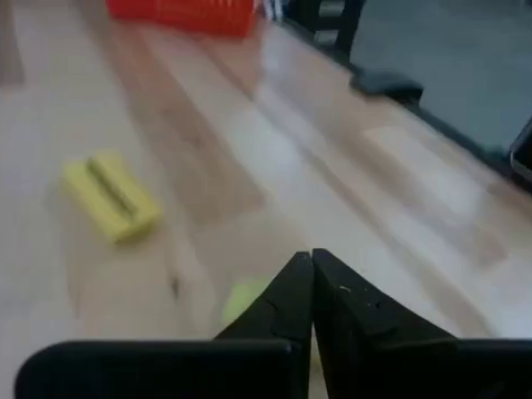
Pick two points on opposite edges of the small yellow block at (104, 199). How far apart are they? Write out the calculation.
Physical span ≈ 2.3 cm
Edges: (88, 213), (133, 178)
Apparent span = sqrt((133 - 88)^2 + (213 - 178)^2) = 57 px
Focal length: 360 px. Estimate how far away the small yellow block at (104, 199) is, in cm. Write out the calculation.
Depth = focal length * physical span / apparent span = 360 * 2.3 / 57 = 14.5 cm
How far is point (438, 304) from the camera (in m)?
0.146
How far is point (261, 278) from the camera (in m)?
0.144
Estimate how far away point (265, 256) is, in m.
0.152
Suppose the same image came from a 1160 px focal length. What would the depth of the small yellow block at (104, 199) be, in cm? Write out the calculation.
Depth = focal length * physical span / apparent span = 1160 * 2.3 / 57 = 46.8 cm
